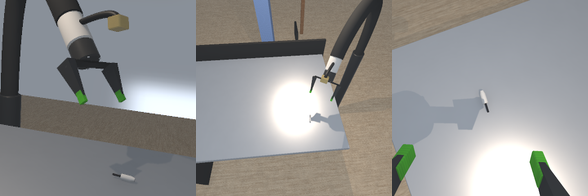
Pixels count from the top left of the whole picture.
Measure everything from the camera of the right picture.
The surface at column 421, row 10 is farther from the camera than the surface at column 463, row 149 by 113.5 centimeters.
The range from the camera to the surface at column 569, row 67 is 31.8 centimeters.
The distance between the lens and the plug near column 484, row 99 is 26.9 centimeters.
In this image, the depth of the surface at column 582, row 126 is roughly 28.8 centimeters.
